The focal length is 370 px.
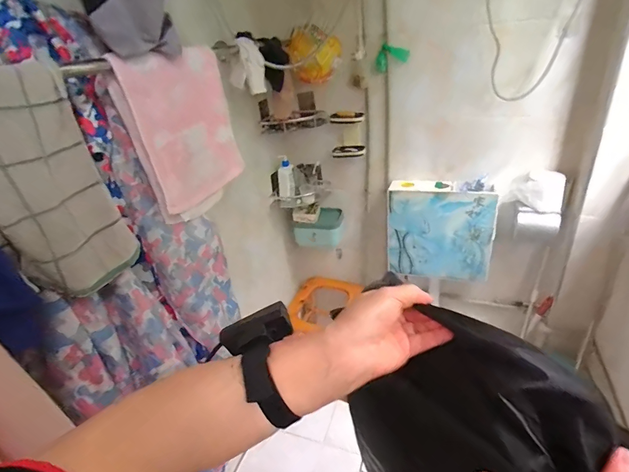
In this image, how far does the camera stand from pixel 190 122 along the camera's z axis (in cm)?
78.2

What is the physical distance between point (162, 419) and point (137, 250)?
0.416 metres

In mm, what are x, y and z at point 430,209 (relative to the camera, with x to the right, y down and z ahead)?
(427, -97, 1364)

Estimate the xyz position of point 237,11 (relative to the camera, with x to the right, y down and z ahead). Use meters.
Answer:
(-0.204, -0.588, 0.971)

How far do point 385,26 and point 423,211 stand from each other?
631 mm

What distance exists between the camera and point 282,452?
134.8 centimetres

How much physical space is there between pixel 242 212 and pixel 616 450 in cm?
131.5

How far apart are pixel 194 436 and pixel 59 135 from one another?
0.493m

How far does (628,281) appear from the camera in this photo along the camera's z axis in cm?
109.4

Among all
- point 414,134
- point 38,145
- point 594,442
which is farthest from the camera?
point 414,134

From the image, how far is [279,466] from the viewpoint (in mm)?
1316

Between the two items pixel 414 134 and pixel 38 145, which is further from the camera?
pixel 414 134

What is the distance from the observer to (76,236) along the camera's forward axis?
1.842ft

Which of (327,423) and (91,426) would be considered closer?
(91,426)

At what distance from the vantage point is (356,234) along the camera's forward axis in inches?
64.72

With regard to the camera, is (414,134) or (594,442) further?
(414,134)

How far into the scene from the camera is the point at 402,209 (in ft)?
4.628

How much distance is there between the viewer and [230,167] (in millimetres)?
880

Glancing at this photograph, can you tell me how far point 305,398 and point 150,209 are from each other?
21.91 inches

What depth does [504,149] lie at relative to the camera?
4.005 feet

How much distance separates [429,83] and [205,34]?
2.301 ft

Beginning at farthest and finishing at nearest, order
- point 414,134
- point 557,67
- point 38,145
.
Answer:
1. point 414,134
2. point 557,67
3. point 38,145

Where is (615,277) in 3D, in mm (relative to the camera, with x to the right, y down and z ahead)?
(920, 126, 1127)
